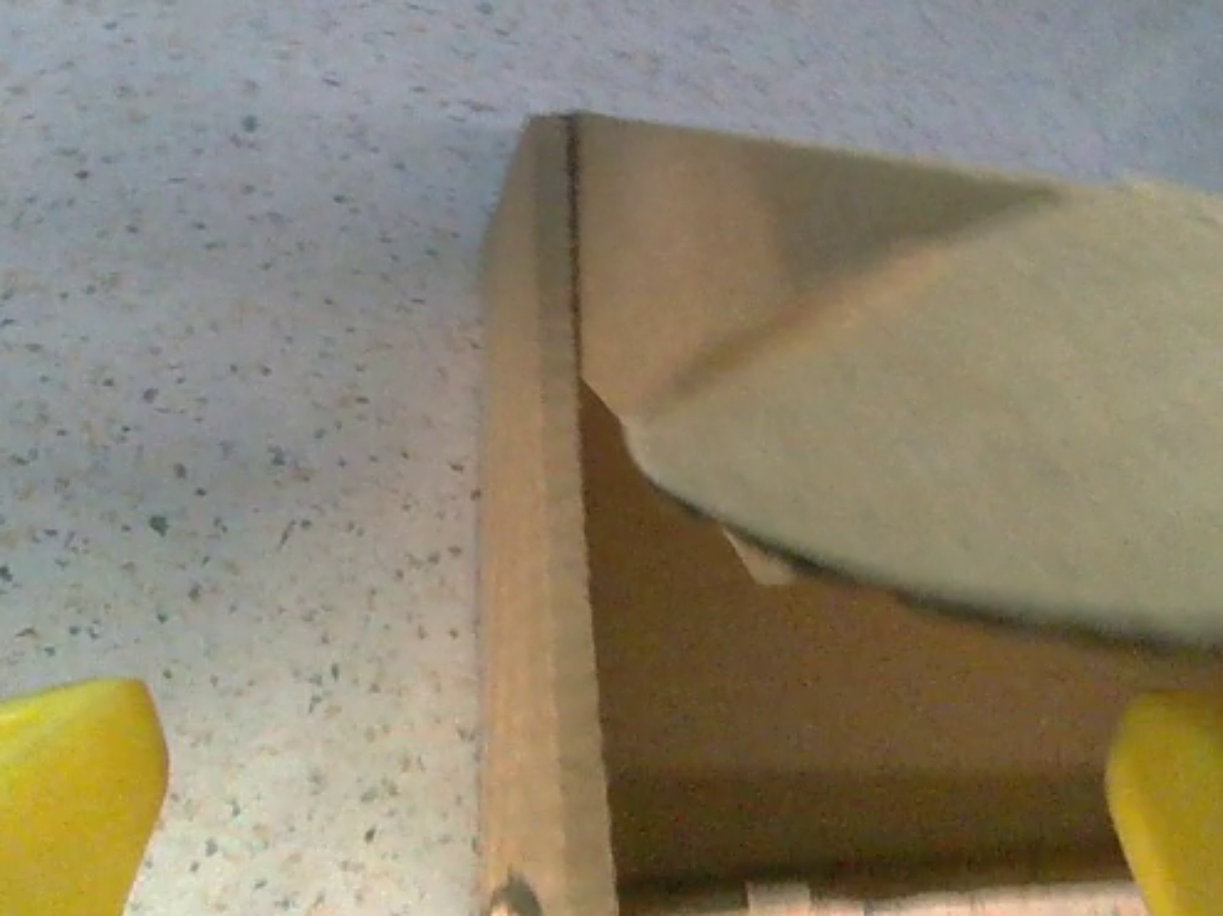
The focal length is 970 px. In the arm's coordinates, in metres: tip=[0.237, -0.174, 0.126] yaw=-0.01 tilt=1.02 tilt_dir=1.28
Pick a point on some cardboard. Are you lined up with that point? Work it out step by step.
Cardboard: at (714, 738)
Where the gripper would land if lowered vertically: (394, 815)
Offset right in the picture ~ 0.069 m
Offset up in the picture ~ 0.018 m
Picture right, in the arm's axes = (cos(yaw), sin(yaw)) = (cos(-0.01), sin(-0.01)) = (1.000, -0.010)
Picture up, in the arm's axes = (-sin(yaw), cos(yaw)) = (0.010, 1.000)
Move = offset right * picture right + offset up * picture up = 0.069 * (1.000, -0.010) + 0.018 * (0.010, 1.000) = (0.069, 0.017) m
New position = tip + move = (0.237, -0.174) + (0.069, 0.017) = (0.306, -0.157) m
Length of the move = sqrt(0.069**2 + 0.017**2) = 0.071 m
Lined up (within 0.02 m)? 0.071 >= 0.02, so no
